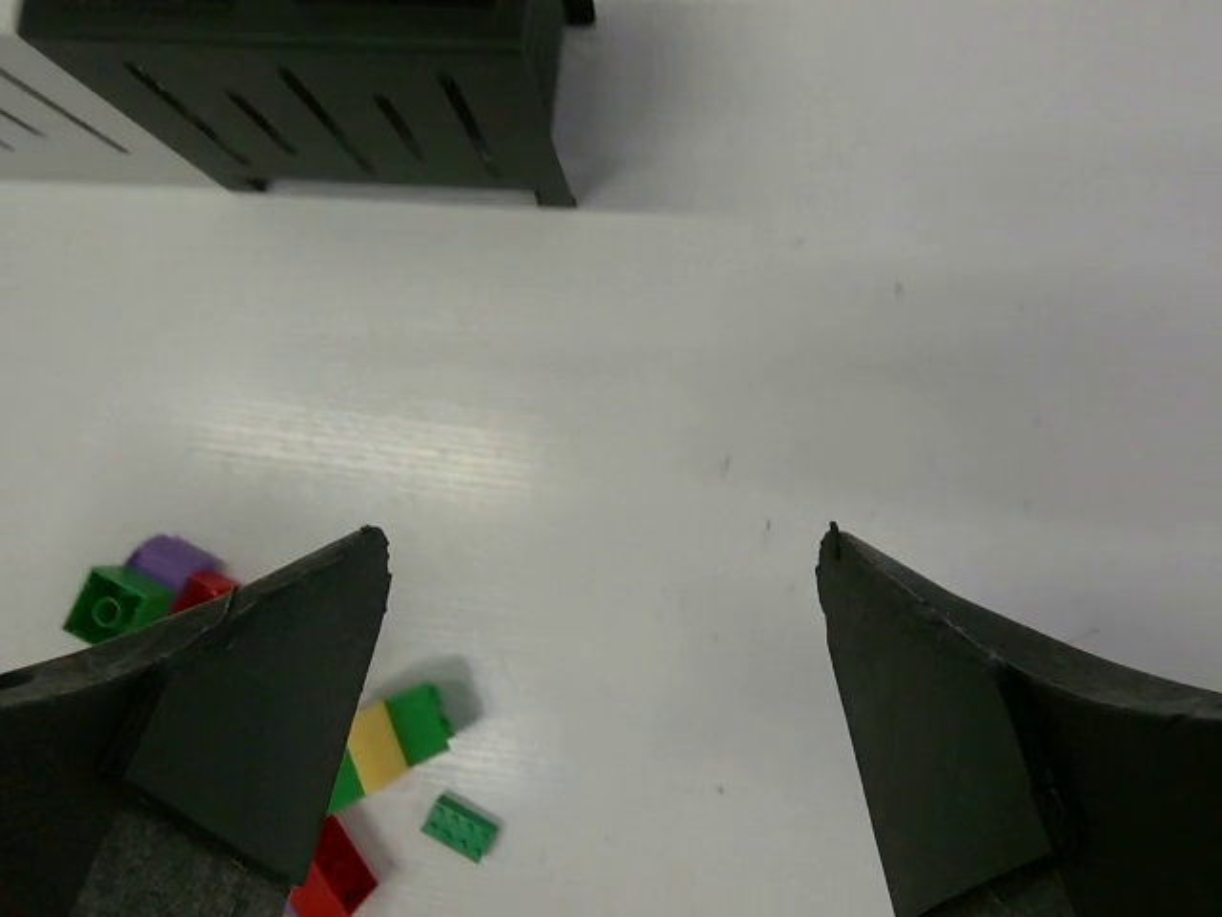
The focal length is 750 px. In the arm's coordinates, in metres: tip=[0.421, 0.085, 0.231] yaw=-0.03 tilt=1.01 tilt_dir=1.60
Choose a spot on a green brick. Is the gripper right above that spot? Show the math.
Green brick: pixel (121, 600)
Going straight down, the gripper lands at: (660, 550)
Gap right in the picture ≈ -0.245 m
Gap up in the picture ≈ -0.024 m
Picture right, in the arm's axes = (cos(yaw), sin(yaw)) = (cos(-0.03), sin(-0.03)) = (1.000, -0.030)
Picture up, in the arm's axes = (-sin(yaw), cos(yaw)) = (0.030, 1.000)
Move = gap right × picture right + gap up × picture up = -0.245 × (1.000, -0.030) + (-0.024) × (0.030, 1.000) = (-0.246, -0.017) m
New position = tip + move = (0.421, 0.085) + (-0.246, -0.017) = (0.175, 0.068) m
Length of the move = √((-0.246)² + (-0.017)²) = 0.247 m
Lined up (within 0.02 m)? 0.247 ≥ 0.02, so no
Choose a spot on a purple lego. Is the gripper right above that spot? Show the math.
Purple lego: pixel (167, 558)
Going straight down, the gripper lands at: (660, 550)
Gap right in the picture ≈ -0.240 m
Gap up in the picture ≈ -0.005 m
Picture right, in the arm's axes = (cos(yaw), sin(yaw)) = (cos(-0.03), sin(-0.03)) = (1.000, -0.030)
Picture up, in the arm's axes = (-sin(yaw), cos(yaw)) = (0.030, 1.000)
Move = gap right × picture right + gap up × picture up = -0.240 × (1.000, -0.030) + (-0.005) × (0.030, 1.000) = (-0.240, 0.002) m
New position = tip + move = (0.421, 0.085) + (-0.240, 0.002) = (0.181, 0.087) m
Length of the move = √((-0.240)² + 0.002²) = 0.240 m
Lined up (within 0.02 m)? 0.240 ≥ 0.02, so no
